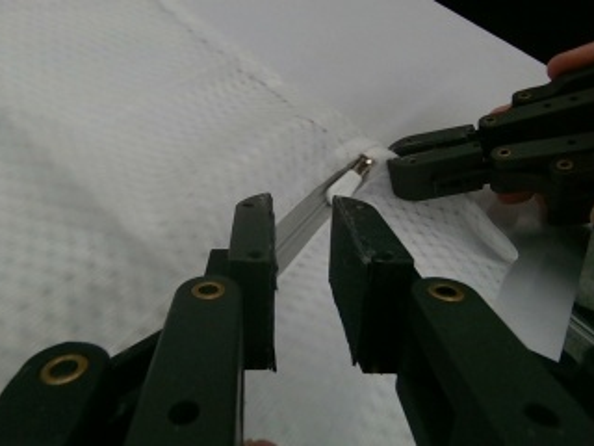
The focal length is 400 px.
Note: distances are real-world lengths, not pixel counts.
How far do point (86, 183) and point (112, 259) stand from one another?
0.04m

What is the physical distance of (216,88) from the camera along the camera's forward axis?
217 millimetres

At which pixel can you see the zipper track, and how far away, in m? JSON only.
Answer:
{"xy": [305, 218], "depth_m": 0.182}

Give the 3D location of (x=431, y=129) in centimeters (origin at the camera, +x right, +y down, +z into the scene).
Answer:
(8.5, -6.0, 26.5)

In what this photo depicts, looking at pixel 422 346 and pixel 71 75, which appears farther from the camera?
pixel 71 75

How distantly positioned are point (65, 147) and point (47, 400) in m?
0.14

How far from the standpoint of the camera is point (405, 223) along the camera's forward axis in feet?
0.66

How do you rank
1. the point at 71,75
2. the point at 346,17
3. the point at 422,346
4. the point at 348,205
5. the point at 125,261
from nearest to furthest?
the point at 422,346
the point at 348,205
the point at 125,261
the point at 71,75
the point at 346,17

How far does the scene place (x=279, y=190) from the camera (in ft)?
0.61

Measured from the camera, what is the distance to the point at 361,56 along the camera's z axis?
0.968 feet

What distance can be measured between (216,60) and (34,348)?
0.603 ft

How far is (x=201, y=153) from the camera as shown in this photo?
18.5 cm

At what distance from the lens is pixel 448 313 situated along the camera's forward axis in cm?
6.7

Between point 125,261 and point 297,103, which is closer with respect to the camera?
point 125,261

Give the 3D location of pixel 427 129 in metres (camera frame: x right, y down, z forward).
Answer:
(0.082, -0.060, 0.264)

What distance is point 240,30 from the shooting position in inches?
10.33

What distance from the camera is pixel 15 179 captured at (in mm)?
145

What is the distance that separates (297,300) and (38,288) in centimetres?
9.2
